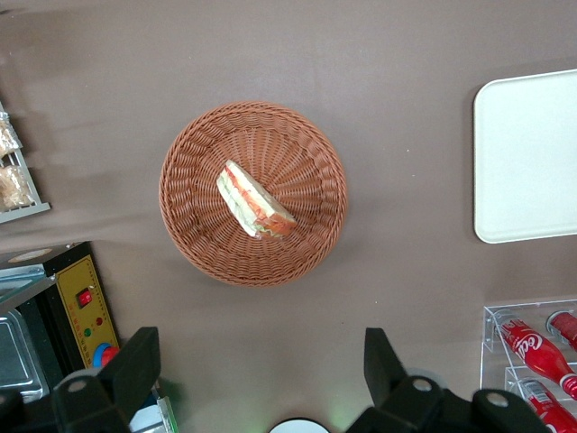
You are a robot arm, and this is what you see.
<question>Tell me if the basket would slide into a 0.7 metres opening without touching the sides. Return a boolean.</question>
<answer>true</answer>
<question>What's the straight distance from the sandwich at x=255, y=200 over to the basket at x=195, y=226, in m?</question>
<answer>approximately 0.156 metres</answer>
